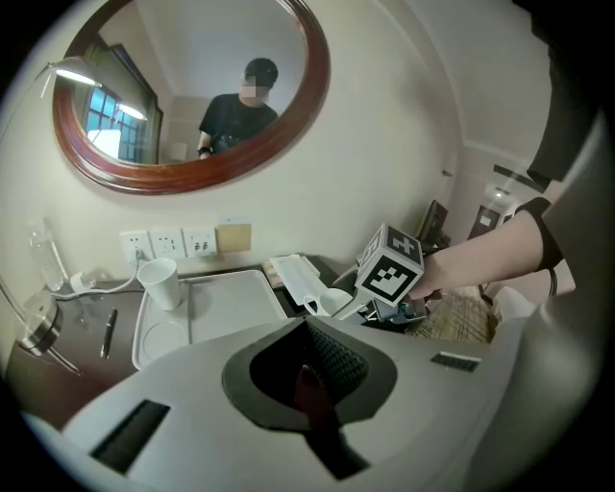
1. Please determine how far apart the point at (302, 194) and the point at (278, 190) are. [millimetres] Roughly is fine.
The distance is about 89 mm.
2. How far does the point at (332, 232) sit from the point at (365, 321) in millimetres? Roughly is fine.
Best guess: 472 mm.
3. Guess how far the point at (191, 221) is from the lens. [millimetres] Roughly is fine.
Looks like 334 mm.
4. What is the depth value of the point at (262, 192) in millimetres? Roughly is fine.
About 410 mm from the camera.
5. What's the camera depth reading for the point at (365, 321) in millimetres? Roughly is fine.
Estimated at 205 mm.
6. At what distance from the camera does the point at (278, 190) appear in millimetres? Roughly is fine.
432 mm, roughly.
